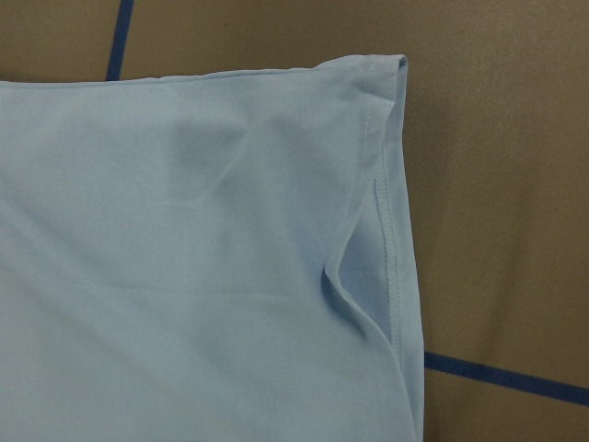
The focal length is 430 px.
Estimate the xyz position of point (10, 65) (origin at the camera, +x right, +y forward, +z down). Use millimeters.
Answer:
(-205, 304, -111)

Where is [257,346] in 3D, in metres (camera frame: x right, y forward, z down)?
(-0.024, 0.266, 0.080)

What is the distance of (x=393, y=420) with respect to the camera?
25.3 centimetres

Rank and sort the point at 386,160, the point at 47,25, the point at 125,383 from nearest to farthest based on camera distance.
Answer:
1. the point at 386,160
2. the point at 125,383
3. the point at 47,25

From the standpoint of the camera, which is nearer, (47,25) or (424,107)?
(424,107)

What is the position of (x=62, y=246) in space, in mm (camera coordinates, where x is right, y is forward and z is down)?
(-158, 288, 18)

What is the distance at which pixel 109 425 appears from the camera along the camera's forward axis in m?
0.28

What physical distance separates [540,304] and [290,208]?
15.8 centimetres

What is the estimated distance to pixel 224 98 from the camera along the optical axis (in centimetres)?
27.5

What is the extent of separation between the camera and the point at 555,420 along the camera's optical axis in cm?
24.5

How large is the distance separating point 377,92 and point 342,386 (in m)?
0.18

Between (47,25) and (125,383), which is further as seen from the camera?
(47,25)

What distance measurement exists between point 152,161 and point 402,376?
0.683ft

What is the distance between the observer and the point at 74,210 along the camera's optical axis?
0.945ft

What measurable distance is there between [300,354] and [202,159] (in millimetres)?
138

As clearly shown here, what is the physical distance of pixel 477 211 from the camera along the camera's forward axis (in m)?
0.26

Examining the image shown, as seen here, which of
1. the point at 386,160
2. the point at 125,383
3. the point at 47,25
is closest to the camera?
the point at 386,160

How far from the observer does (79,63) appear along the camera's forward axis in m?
0.30

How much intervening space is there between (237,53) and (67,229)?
0.17 metres

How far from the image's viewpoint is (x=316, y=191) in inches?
10.31

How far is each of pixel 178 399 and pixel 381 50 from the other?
0.840ft

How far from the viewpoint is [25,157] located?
0.29m

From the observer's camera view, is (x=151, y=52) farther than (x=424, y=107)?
Yes
